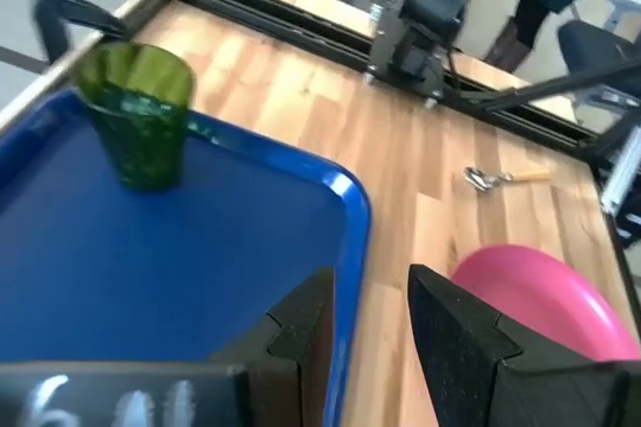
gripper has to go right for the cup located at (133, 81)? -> no
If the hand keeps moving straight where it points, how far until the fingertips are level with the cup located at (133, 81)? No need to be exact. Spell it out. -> twenty-six centimetres
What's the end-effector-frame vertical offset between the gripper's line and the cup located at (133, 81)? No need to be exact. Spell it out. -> up: five centimetres
